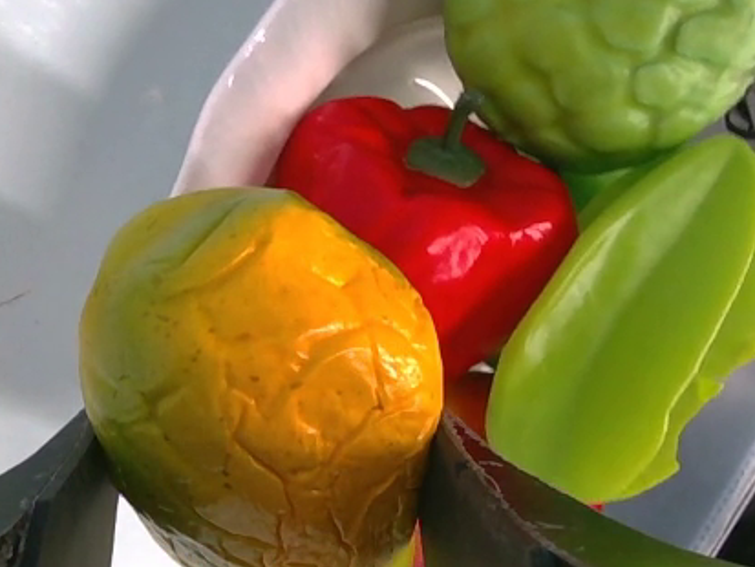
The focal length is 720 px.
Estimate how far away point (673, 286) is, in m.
0.16
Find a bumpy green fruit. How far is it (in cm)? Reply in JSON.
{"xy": [606, 19], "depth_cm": 15.0}
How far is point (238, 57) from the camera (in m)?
0.16
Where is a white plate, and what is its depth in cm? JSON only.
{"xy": [276, 55], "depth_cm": 16.4}
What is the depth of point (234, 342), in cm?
10.2
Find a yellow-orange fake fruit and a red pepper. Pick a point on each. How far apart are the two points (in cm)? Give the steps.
Yellow-orange fake fruit: at (262, 403), depth ≈ 10.4 cm
Red pepper: at (423, 229), depth ≈ 16.1 cm
Offset across the image ≈ 4.8 cm
Depth offset = 16.1 − 10.4 = 5.7 cm
Total distance = √(offset across the image² + depth offset²) = √(4.8² + 5.7²) = 7.5 cm
